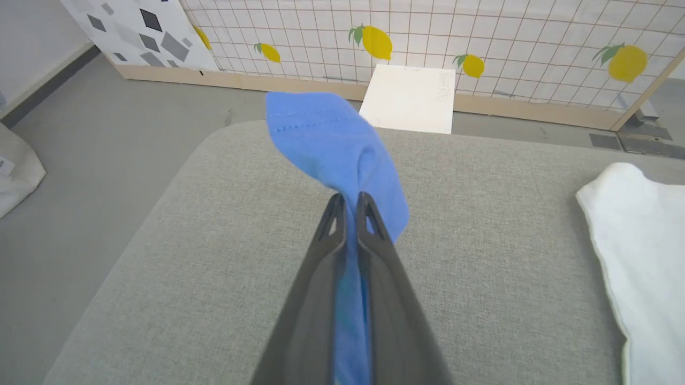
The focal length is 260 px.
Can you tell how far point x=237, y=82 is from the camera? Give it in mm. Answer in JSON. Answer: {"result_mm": 973}
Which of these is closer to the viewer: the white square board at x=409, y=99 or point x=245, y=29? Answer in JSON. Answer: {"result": "white square board at x=409, y=99"}
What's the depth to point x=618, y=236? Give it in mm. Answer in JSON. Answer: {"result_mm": 197}
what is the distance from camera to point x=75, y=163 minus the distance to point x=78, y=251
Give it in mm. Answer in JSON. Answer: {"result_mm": 195}
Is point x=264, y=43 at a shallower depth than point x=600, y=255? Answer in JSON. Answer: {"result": false}
